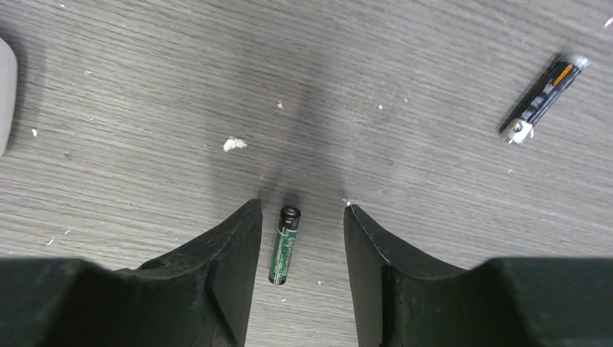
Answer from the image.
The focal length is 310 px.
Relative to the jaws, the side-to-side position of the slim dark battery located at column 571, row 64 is 11.7 centimetres to the right.
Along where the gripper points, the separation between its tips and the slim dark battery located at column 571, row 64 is 4.0 centimetres.
